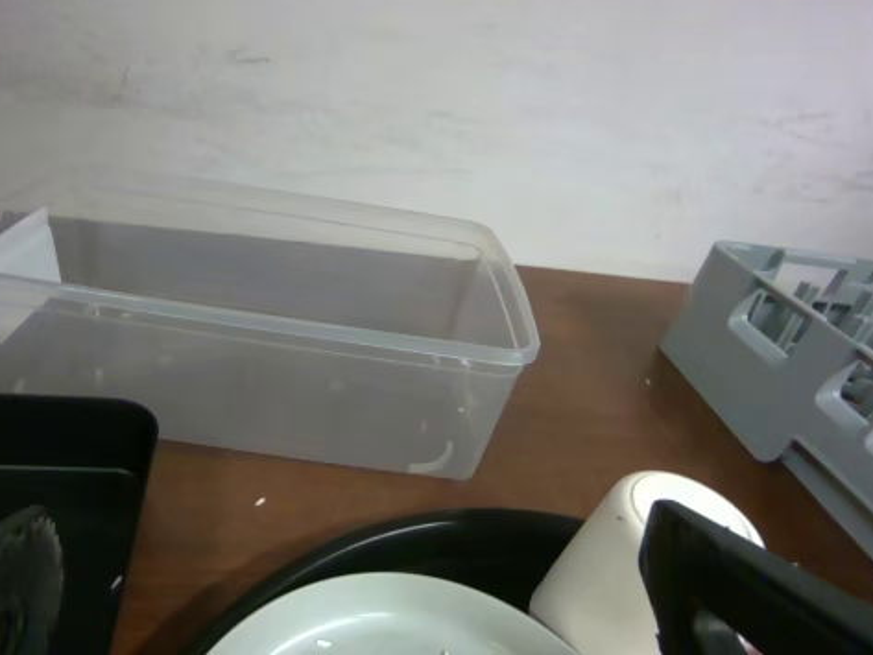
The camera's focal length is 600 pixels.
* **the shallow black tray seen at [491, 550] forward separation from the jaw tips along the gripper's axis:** 14.9cm
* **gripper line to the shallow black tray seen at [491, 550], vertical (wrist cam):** 16.1cm down
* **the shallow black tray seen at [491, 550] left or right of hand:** right
